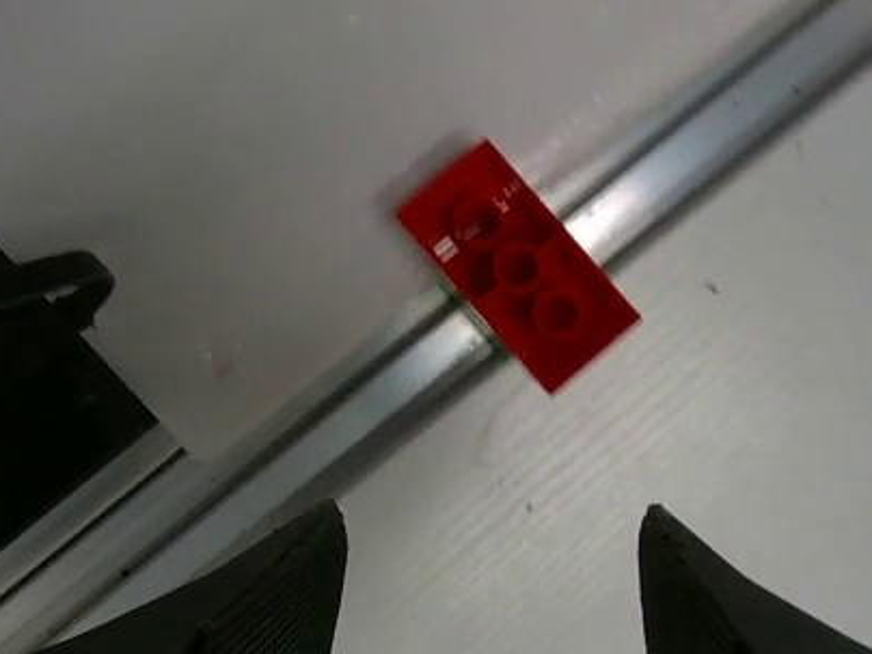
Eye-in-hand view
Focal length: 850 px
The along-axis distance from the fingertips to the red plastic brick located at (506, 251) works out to 9.2 centimeters.
